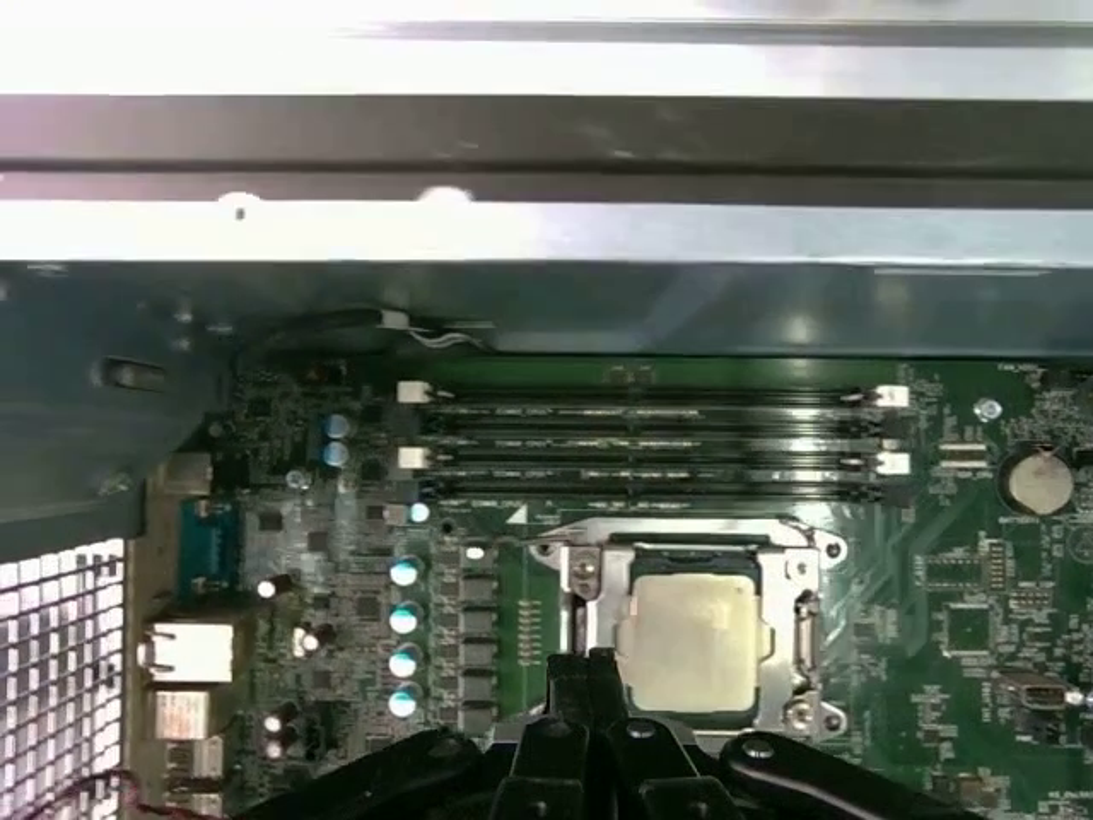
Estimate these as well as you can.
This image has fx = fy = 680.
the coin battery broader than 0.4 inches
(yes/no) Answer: Yes.
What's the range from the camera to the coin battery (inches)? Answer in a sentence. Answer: I'd say 8.5 inches.
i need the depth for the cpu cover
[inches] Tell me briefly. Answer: 8.4 inches, roughly.
